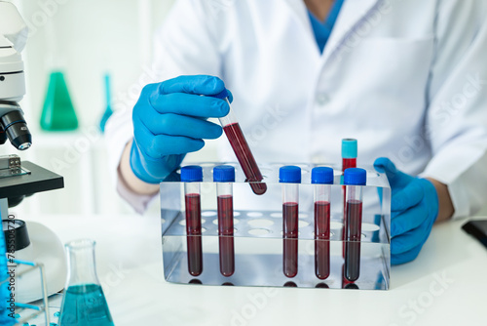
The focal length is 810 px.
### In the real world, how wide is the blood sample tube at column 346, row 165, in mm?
~16 millimetres.

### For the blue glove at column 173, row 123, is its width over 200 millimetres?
No.

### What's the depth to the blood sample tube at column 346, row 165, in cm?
~88.4 centimetres.

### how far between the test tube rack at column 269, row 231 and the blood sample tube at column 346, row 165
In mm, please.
~112 millimetres.

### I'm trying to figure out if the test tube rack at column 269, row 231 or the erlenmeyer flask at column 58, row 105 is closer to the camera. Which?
The test tube rack.

